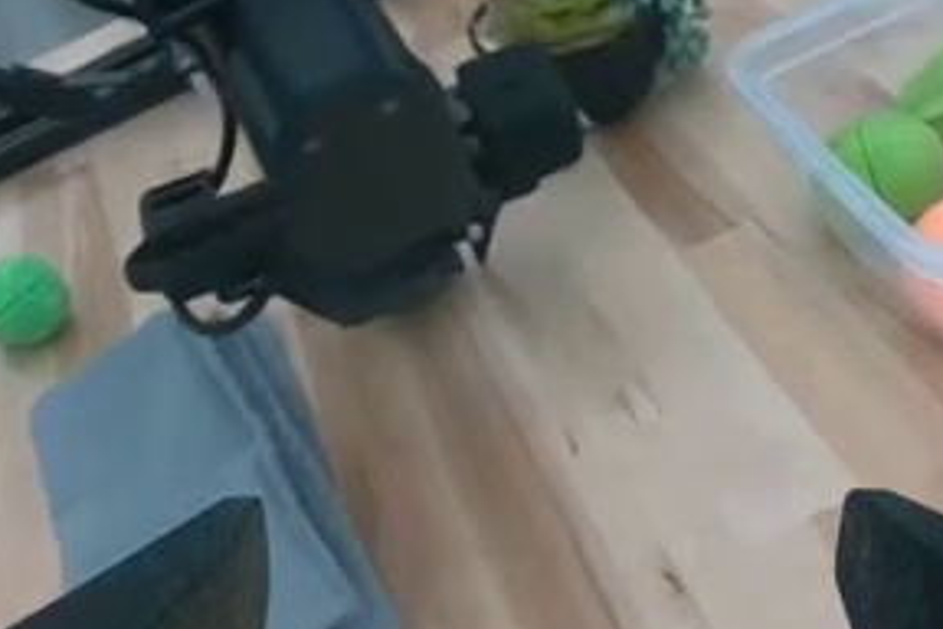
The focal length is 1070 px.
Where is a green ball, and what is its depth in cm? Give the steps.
Position in the image: (27, 296)
Opposite edges: (22, 257), (22, 345)
Size in pixels = 345 - 257 = 88 px
Physical size ≈ 4.9 cm
Distance from the camera = focal length · physical size / size in pixels = 1070 · 4.9 / 88 = 59.6 cm
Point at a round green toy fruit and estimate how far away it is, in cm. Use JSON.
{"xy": [892, 149], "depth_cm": 42.8}
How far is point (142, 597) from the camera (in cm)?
7.9
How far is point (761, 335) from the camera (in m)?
0.432
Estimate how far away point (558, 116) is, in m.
0.424
